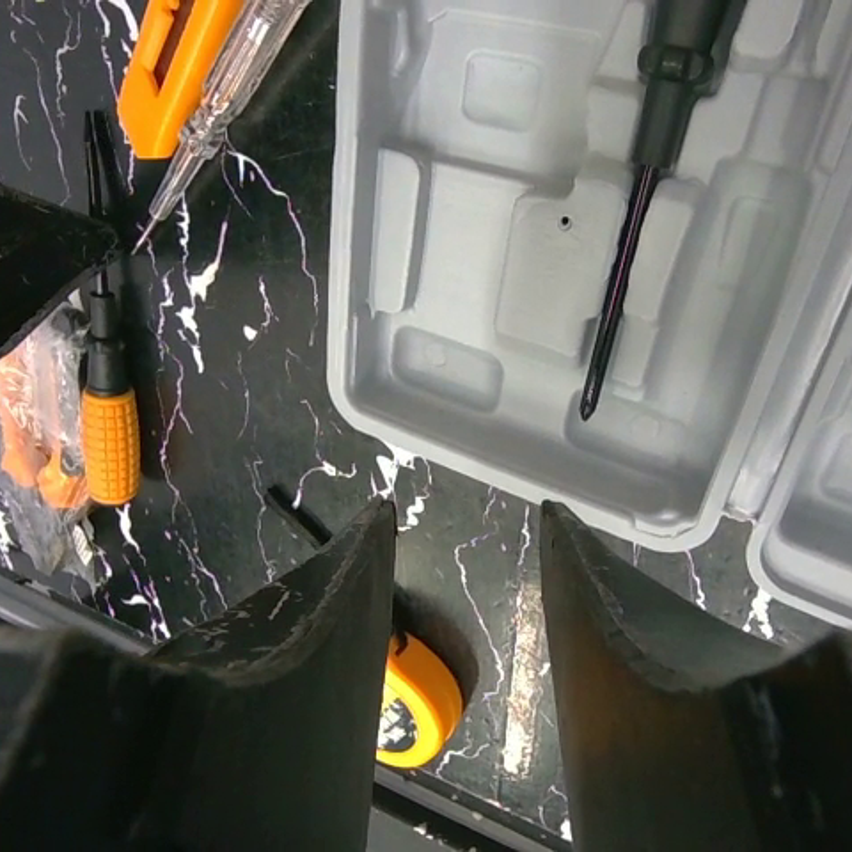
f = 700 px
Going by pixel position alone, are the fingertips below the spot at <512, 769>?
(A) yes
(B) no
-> B
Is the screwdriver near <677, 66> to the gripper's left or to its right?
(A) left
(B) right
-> B
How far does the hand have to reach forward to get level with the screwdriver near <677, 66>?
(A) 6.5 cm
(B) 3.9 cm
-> A
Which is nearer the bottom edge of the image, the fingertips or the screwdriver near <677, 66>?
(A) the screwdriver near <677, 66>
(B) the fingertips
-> B
